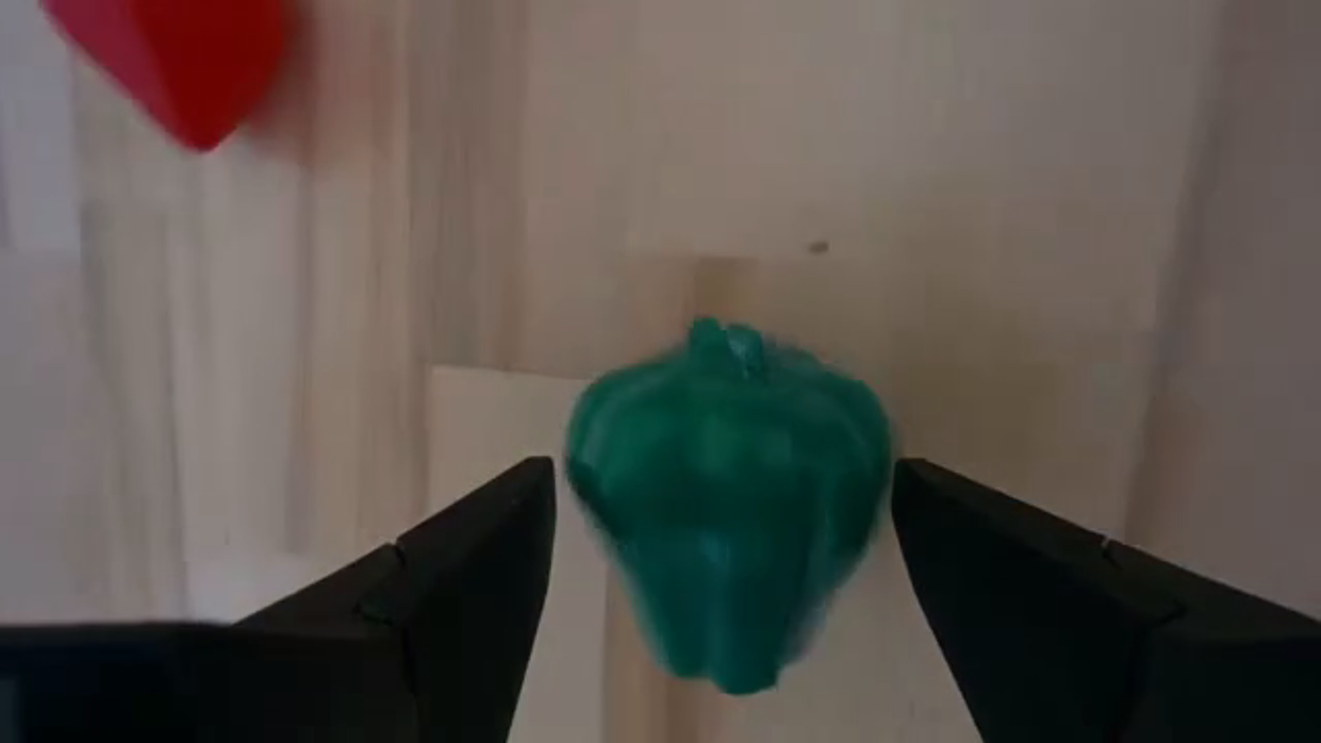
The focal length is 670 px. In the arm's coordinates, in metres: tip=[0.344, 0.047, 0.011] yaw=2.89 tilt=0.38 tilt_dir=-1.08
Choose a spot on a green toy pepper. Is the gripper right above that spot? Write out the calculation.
Green toy pepper: pixel (727, 514)
Going straight down, the gripper lands at: (727, 494)
Error right in the image ≈ 0.004 m
Error up in the image ≈ 0.002 m
Image right, in the arm's axes = (cos(yaw), sin(yaw)) = (cos(2.89), sin(2.89)) = (-0.969, 0.249)
Image up, in the arm's axes = (-sin(yaw), cos(yaw)) = (-0.249, -0.969)
Move = error right × image right + error up × image up = 0.004 × (-0.969, 0.249) + 0.002 × (-0.249, -0.969) = (-0.004, -0.001) m
Goal = tip + move = (0.344, 0.047) + (-0.004, -0.001) = (0.340, 0.046) m
Length of the move = √((-0.004)² + (-0.001)²) = 0.004 m
Lined up (within 0.02 m)? 0.004 < 0.02, so yes
